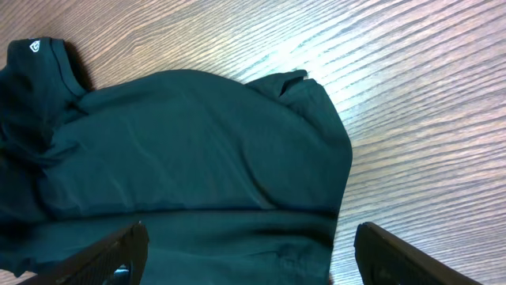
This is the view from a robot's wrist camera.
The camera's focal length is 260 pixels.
Give the distance from the end effector fingertips to the small white tag located at (35,44). Report lengths in mm.
Answer:
404 mm.
What forward distance along the gripper's pointing direction separates the fingertips from the dark fabric located at (185,145)? Report lengths in mm.
Answer:
210 mm.
Please check if the fingers are aligned to the dark fabric located at (185,145) within 46 mm.
Answer:
No.
